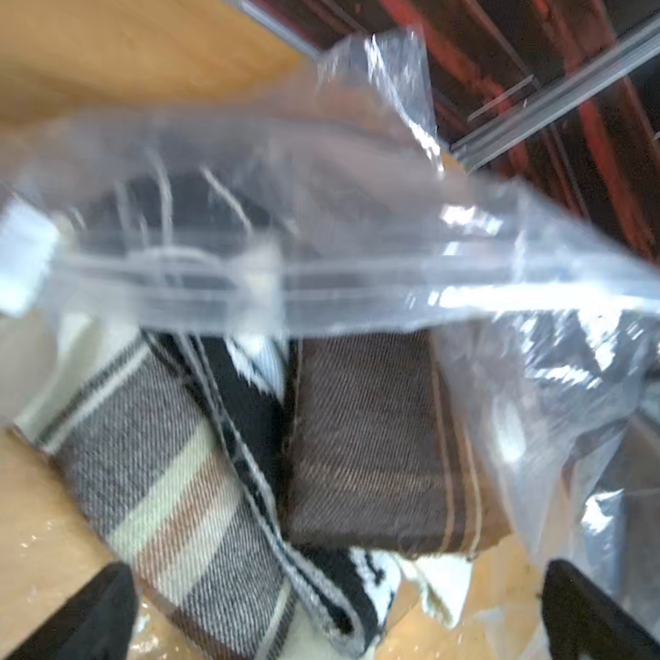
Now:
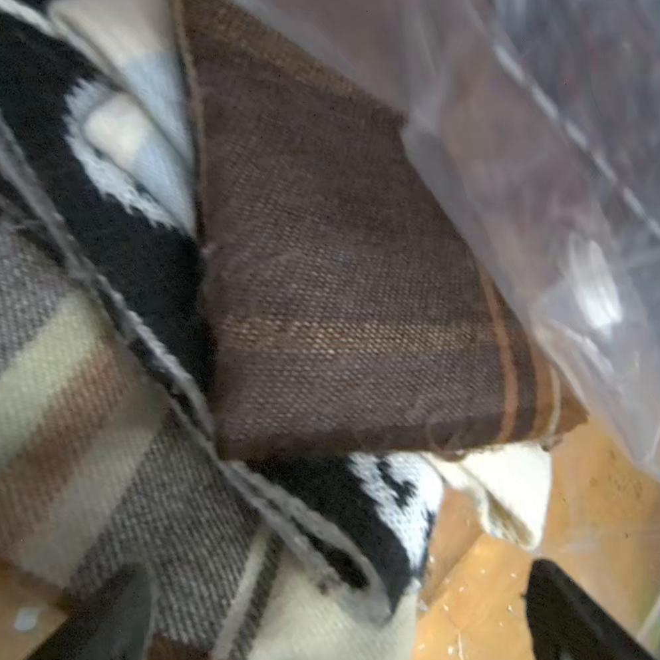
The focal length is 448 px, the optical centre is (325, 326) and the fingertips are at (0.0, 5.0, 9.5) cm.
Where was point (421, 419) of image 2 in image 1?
[396, 533]
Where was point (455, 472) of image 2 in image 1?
[410, 568]
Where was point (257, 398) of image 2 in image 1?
[312, 509]
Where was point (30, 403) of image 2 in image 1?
[175, 488]
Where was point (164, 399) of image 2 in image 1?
[243, 494]
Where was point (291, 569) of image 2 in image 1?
[302, 616]
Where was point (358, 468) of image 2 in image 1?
[353, 557]
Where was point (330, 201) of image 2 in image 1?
[362, 394]
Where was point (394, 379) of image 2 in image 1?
[384, 507]
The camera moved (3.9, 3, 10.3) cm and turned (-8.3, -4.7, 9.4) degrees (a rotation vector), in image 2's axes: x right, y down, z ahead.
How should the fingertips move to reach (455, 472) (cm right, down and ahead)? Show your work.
Same point in image 1: (410, 568)
Lens distortion: small, but non-square pixels can throw off triangulation
Estimated depth ≈ 15.6 cm
Right of the camera ≈ 4.5 cm
Down from the camera ≈ 4.7 cm
Offset = (right, down, depth) - fingertips = (4.5, 4.7, 15.6) - (0.0, 5.0, 9.5) = (4.5, -0.3, 6.1) cm
Between the fingers? no
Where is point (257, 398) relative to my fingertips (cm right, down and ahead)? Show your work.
Same point in image 1: (312, 509)
Lens distortion: small
With the camera's turn undone = (312, 509) rotated by (8.3, 4.7, -9.4) degrees = (372, 435)
Parallax in x = 372 - 257 = 115 px
Pixels from centre = 372 - 325 = 47 px
Depth = (focal length · move right - pixels from centre · move ahead) / parallax = (448 · 3.9 - 47 · 10.3) / 115 = (1747.2 - 484.1) / 115 = 1263.1 / 115 = 11.0 cm
Right of the camera ≈ -1.7 cm
Down from the camera ≈ 1.6 cm
Offset = (right, down, depth) - fingertips = (-1.7, 1.6, 11.0) - (0.0, 5.0, 9.5) = (-1.7, -3.4, 1.5) cm
Between the fingers? no
